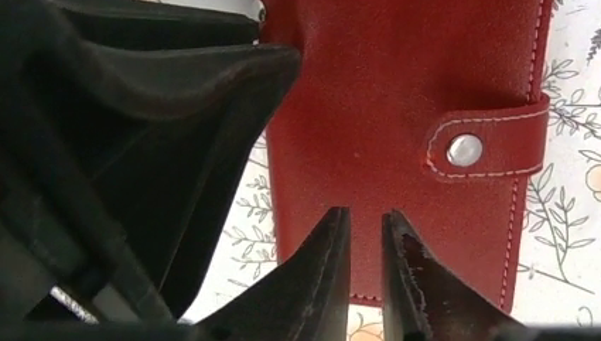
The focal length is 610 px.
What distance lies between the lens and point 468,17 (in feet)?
0.51

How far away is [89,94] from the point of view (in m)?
0.08

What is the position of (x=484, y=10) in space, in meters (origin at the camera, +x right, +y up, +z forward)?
(0.048, 0.041, 0.153)

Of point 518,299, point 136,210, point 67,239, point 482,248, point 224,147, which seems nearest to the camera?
point 67,239

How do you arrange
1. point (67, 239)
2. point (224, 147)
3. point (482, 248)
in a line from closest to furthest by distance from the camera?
point (67, 239)
point (224, 147)
point (482, 248)

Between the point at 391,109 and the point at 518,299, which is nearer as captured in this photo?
the point at 391,109

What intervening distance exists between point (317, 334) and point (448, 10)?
105 millimetres

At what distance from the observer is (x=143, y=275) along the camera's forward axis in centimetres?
11.4

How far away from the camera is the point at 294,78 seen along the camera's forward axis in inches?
6.72

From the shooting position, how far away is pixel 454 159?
0.540ft

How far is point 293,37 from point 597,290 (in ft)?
0.44

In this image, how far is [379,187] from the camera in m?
0.18

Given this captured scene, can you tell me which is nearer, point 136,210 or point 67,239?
point 67,239

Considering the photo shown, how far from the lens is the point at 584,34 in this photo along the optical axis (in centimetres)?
17.0

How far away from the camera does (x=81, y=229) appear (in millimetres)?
89

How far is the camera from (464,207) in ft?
0.57

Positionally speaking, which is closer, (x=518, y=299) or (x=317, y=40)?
(x=317, y=40)

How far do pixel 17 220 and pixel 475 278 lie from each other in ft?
0.46

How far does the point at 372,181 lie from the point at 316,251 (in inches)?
2.69

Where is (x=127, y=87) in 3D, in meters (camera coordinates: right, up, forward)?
(-0.023, 0.011, 0.085)

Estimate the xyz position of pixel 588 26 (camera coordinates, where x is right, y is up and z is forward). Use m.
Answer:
(0.084, 0.042, 0.169)

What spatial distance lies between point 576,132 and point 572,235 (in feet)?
0.12

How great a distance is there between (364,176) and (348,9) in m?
0.05
